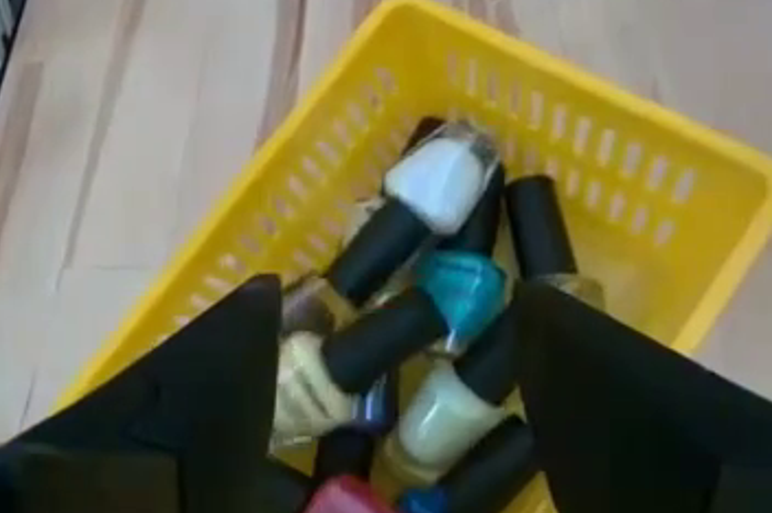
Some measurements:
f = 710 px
Depth-wise, along the approach, the yellow basket near [676, 196] lies in front of the fingers by 0.070 m.
To be in line with the yellow basket near [676, 196], the fingertips should slide 0.076 m right.
